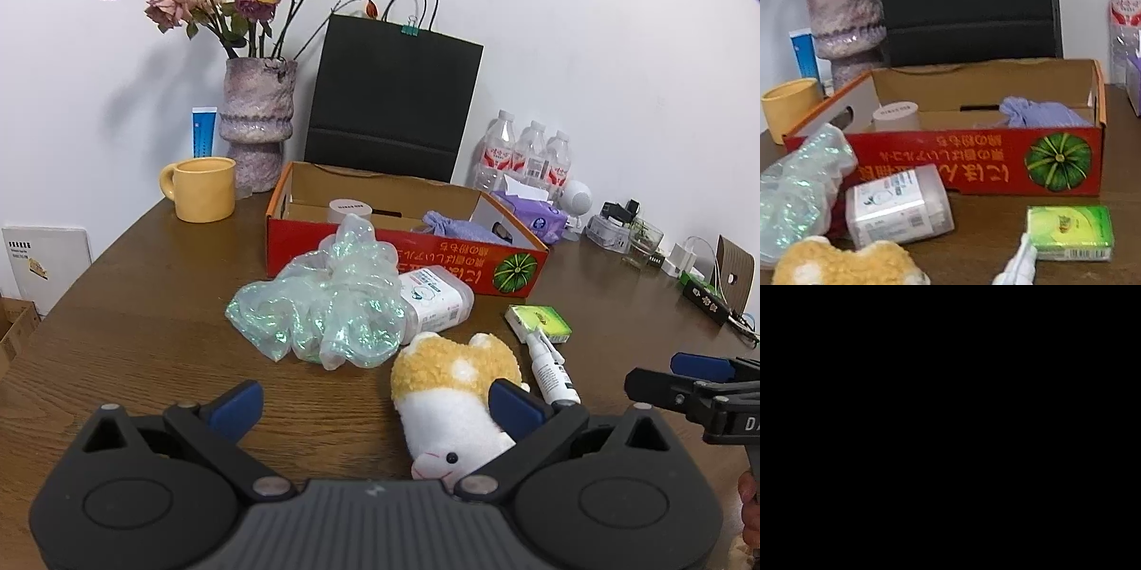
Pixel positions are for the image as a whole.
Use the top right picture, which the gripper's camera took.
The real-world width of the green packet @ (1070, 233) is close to 0.064 metres.
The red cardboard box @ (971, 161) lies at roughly 0.382 metres from the camera.
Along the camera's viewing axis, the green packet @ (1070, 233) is 0.303 metres out.
